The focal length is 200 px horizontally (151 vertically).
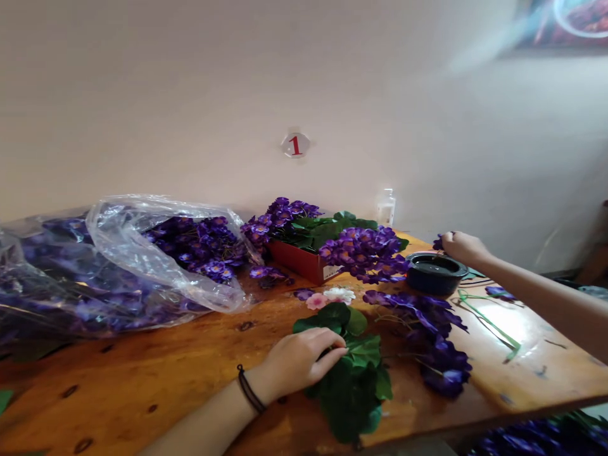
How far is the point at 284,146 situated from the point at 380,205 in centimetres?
48.2

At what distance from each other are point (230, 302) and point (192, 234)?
36.1cm

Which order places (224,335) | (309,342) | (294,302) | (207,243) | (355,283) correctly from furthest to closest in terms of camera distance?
(207,243) → (355,283) → (294,302) → (224,335) → (309,342)

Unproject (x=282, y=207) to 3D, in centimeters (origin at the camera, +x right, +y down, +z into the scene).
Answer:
(-6.5, -7.9, 58.8)

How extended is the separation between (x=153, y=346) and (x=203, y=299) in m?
0.151

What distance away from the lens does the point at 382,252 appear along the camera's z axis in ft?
1.231

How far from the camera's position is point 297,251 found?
0.499 meters

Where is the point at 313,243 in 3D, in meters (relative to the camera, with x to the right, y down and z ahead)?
(0.023, 0.054, 0.522)

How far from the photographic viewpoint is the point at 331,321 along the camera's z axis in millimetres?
341

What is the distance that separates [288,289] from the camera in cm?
49.0

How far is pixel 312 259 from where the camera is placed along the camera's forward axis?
471mm

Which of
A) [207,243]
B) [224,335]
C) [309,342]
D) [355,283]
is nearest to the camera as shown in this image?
[309,342]

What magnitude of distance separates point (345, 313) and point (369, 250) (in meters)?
0.152

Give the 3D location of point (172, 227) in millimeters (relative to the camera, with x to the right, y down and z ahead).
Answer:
(-400, -3, 577)

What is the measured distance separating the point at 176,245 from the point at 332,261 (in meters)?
0.474

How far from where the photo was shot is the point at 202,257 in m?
0.566

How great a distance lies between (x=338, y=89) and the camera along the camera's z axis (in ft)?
2.137

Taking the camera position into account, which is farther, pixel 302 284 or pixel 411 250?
pixel 411 250

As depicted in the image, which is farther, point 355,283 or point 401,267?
point 355,283

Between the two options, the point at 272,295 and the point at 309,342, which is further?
the point at 272,295

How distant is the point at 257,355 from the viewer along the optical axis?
31.5 cm

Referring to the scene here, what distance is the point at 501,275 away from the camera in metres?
0.309

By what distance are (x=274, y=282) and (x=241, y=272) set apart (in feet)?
0.370
